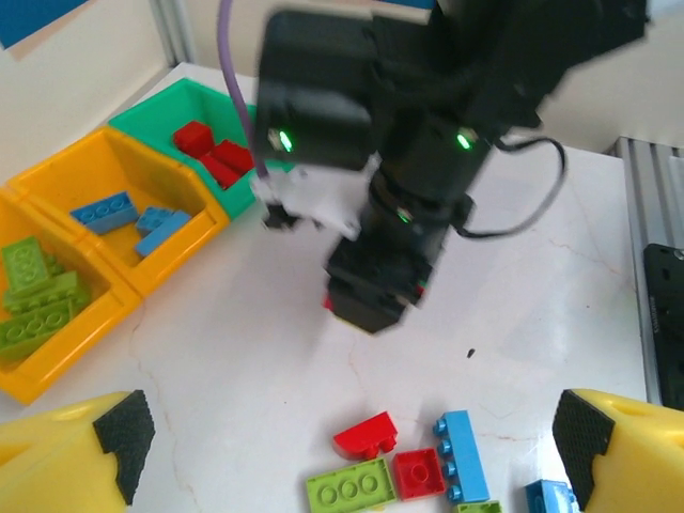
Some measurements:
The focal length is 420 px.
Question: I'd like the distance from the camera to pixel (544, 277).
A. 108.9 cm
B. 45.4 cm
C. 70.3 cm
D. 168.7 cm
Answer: B. 45.4 cm

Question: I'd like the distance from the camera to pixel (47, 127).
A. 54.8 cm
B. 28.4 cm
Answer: A. 54.8 cm

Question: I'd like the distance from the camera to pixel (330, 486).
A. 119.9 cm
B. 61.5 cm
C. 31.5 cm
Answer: C. 31.5 cm

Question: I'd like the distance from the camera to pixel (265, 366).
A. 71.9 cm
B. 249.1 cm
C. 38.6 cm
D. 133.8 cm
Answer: C. 38.6 cm

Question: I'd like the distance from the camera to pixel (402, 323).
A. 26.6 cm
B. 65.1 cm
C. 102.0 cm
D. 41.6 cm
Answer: D. 41.6 cm

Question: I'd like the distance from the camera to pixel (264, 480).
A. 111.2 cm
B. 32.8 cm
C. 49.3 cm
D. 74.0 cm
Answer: B. 32.8 cm

